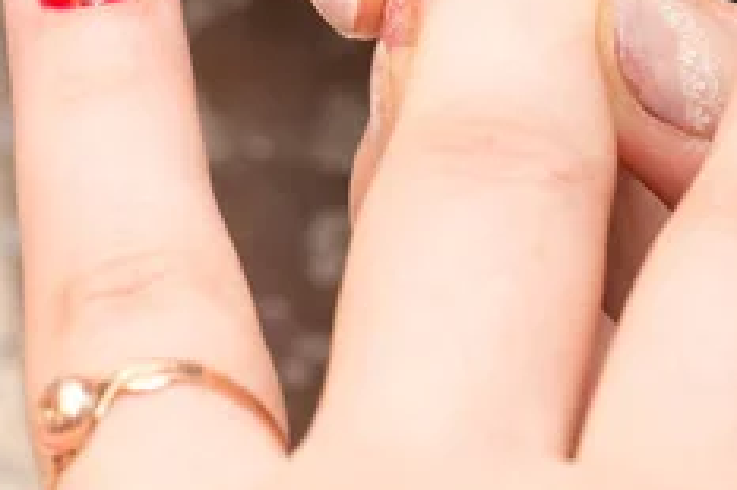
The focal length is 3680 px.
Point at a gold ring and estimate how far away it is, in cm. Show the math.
Location: (102, 396)
Endpoints: (36, 422), (245, 387)
Size in pixels = sqrt((245 - 36)^2 + (422 - 387)^2) = 212 px
True size: about 1.6 cm
Distance from the camera = focal length * true size / size in pixels = 3680 * 1.6 / 212 = 27.8 cm
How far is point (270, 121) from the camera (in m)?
0.442
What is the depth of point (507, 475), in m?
0.262
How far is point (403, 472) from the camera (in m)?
0.262
